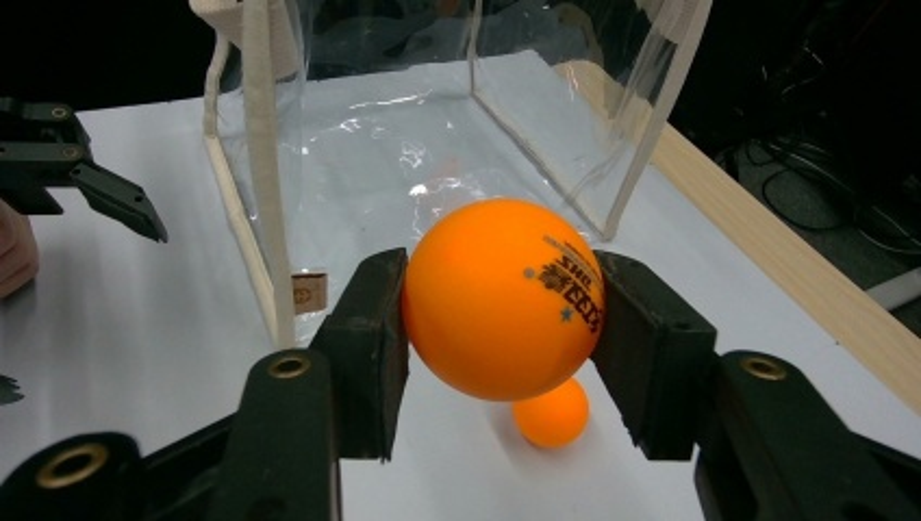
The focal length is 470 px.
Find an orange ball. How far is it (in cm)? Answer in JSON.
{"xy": [550, 415], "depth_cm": 23.5}
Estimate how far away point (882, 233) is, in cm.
140.1
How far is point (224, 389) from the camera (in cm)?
25.2
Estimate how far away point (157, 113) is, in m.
0.38
